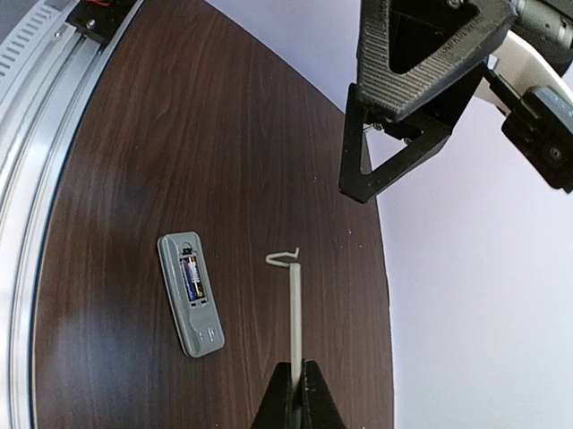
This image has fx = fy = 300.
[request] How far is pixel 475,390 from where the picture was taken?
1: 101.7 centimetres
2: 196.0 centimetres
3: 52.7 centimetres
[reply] 3
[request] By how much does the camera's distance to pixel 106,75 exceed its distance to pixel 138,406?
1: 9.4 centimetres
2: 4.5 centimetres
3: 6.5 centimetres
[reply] 3
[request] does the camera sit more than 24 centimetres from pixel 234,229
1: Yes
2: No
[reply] 1
